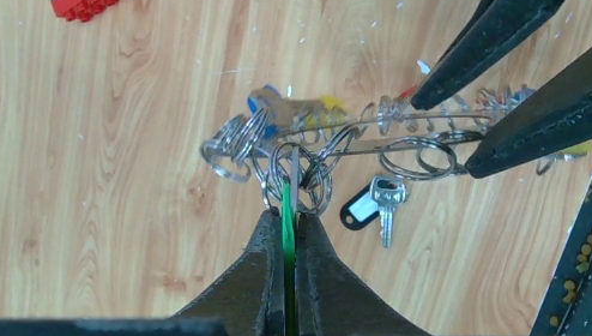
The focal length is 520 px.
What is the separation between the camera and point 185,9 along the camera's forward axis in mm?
412

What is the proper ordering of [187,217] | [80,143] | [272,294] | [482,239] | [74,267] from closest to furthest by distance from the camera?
[272,294] < [482,239] < [187,217] < [80,143] < [74,267]

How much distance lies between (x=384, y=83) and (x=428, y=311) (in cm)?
16.7

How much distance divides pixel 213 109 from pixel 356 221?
14.5 centimetres

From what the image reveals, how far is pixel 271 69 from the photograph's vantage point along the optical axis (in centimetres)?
39.1

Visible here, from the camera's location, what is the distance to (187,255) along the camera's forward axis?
0.455 metres

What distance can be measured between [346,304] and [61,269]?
510 mm

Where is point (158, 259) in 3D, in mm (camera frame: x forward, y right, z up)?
(469, -124, -83)

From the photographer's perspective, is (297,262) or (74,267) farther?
(74,267)

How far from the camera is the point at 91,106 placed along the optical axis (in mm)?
470

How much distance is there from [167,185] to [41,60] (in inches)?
6.95

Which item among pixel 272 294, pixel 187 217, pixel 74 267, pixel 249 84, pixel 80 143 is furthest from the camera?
pixel 74 267

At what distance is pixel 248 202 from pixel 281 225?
0.292 m

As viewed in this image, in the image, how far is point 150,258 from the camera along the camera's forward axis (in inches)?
18.63

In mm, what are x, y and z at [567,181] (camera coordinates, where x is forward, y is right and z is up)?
(324, 171, -9)

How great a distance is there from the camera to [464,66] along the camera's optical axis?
0.122 meters

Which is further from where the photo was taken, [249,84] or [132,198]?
[132,198]

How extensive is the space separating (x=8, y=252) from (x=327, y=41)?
41.9 centimetres

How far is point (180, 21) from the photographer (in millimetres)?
416

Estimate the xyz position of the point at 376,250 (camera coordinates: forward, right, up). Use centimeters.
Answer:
(38.3, 5.9, -6.0)

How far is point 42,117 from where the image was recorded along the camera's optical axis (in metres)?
0.497

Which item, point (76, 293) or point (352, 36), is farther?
point (76, 293)

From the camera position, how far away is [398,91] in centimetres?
35.5
